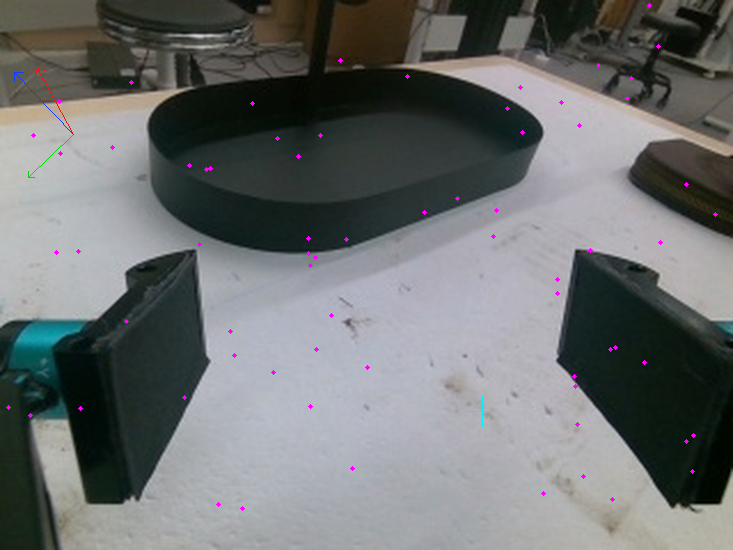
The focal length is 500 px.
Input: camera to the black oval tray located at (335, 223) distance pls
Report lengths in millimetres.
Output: Close to 247 millimetres.
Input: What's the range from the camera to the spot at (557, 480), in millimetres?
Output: 178 millimetres or so.
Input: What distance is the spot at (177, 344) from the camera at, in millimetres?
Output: Roughly 88 millimetres.
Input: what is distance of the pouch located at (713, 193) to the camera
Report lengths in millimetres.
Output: It's roughly 360 millimetres from the lens.
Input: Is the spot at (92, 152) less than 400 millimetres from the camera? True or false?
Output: True
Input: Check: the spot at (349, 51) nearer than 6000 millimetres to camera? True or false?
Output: True
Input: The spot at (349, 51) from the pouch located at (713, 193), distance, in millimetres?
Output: Around 2373 millimetres, point to point.
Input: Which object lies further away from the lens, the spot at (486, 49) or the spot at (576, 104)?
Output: The spot at (486, 49), by depth.
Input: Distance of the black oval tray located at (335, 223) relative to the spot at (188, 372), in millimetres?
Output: My estimate is 161 millimetres.
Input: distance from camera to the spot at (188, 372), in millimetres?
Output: Roughly 93 millimetres from the viewpoint.
